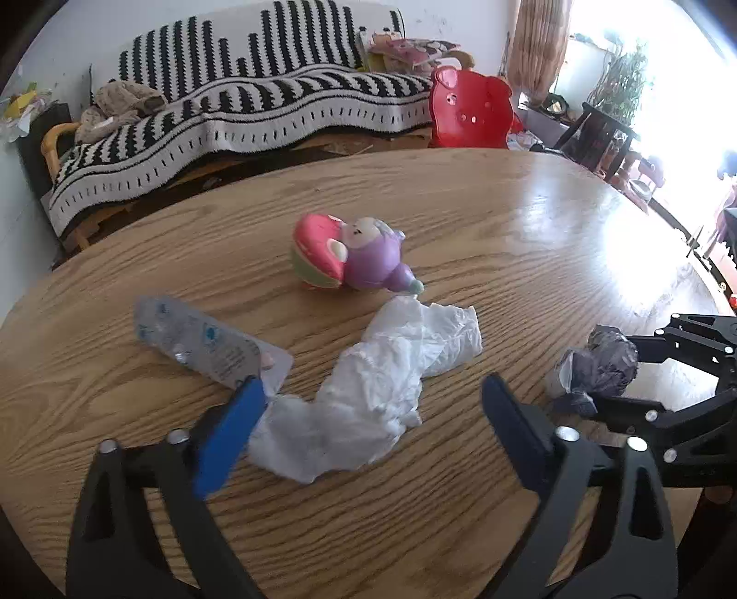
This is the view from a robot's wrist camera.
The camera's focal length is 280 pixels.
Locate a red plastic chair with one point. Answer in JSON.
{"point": [470, 111]}
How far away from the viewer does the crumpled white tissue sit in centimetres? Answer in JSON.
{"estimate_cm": 11}
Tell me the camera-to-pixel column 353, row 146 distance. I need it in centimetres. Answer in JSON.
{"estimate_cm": 143}
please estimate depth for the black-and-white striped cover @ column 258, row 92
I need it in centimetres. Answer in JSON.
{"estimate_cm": 65}
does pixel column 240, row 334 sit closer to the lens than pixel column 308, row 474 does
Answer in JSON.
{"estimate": false}
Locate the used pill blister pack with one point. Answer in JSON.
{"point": [207, 341]}
